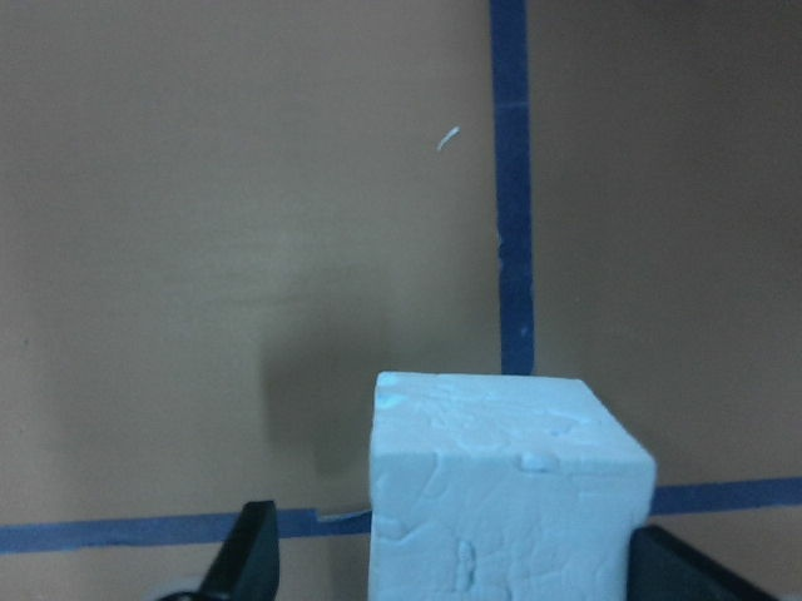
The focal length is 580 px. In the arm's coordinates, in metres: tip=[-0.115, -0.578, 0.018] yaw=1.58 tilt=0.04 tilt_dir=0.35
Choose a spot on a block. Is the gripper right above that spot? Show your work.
Block: pixel (509, 488)
Spot straight below the gripper: (449, 511)
Error right in the image ≈ 0.010 m
Error up in the image ≈ 0.025 m
Image right, in the arm's axes = (cos(yaw), sin(yaw)) = (cos(1.58), sin(1.58)) = (-0.009, 1.000)
Image up, in the arm's axes = (-sin(yaw), cos(yaw)) = (-1.000, -0.009)
Move = error right × image right + error up × image up = 0.010 × (-0.009, 1.000) + 0.025 × (-1.000, -0.009) = (-0.025, 0.010) m
Goal = tip + move = (-0.115, -0.578) + (-0.025, 0.010) = (-0.140, -0.568) m
Length of the move = √((-0.025)² + 0.010²) = 0.027 m
Lined up (within 0.02 m)? 0.027 ≥ 0.02, so no
